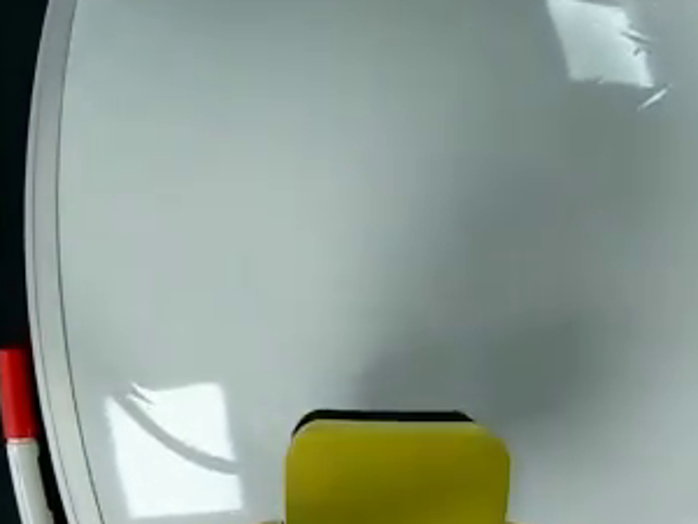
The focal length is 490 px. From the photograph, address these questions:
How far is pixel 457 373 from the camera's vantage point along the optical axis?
17.6 cm

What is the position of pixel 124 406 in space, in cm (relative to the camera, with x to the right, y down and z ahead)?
(-8.7, 5.3, 16.8)

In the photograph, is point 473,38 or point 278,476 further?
point 473,38

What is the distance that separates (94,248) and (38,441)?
0.084 meters

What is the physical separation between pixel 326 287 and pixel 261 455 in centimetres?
6.6

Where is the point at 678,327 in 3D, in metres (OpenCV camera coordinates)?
(0.147, 0.026, 0.183)

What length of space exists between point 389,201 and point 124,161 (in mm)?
108

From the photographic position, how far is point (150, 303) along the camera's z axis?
175 millimetres

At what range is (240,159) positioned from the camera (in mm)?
185

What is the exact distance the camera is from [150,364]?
0.171 m

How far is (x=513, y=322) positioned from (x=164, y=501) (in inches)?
6.02

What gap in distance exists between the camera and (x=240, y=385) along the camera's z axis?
17.2cm

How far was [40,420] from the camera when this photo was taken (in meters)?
0.168

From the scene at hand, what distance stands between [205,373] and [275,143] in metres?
0.091

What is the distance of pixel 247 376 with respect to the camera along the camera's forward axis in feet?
0.566

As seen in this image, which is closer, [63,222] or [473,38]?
[63,222]

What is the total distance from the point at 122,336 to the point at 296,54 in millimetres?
132

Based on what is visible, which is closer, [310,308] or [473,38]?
[310,308]

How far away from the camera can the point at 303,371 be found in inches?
6.83

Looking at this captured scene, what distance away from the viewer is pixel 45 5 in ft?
0.641

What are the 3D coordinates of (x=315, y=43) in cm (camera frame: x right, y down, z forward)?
(-1.6, -9.3, 19.5)
